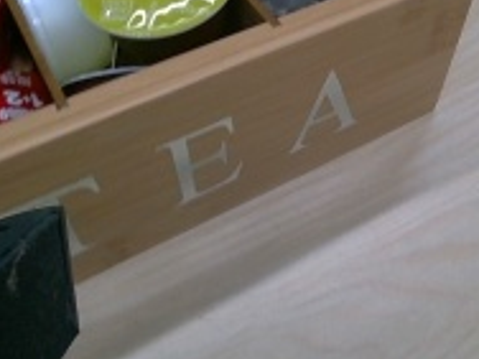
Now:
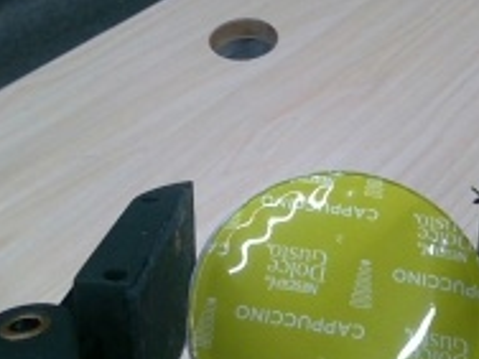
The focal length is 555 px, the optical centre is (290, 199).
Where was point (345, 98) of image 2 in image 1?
out of view
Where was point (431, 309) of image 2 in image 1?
out of view
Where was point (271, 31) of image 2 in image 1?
out of view
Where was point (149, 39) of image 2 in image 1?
out of view
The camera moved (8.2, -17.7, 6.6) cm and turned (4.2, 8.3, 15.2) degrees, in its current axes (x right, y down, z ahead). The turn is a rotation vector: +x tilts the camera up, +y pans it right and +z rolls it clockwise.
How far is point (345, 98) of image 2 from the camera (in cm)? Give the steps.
Same point in image 1: out of view, so can't triangulate
Depth ≈ 36.0 cm
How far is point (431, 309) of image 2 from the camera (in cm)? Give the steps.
Same point in image 1: out of view, so can't triangulate
Depth ≈ 8.7 cm
